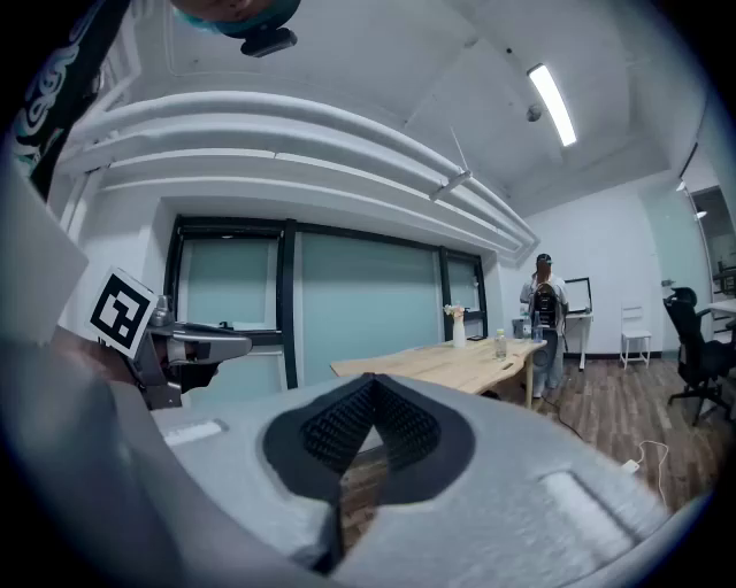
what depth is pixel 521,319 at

It's roughly 2237 millimeters from the lens.

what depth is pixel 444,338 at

It's roughly 1954 millimeters from the lens.

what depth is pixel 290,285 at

It's roughly 1205 millimeters from the lens.

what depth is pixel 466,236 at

It's roughly 1895 millimeters from the lens.

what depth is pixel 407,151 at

It's roughly 884 millimeters from the lens.

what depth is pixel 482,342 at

It's roughly 1255 millimeters from the lens.

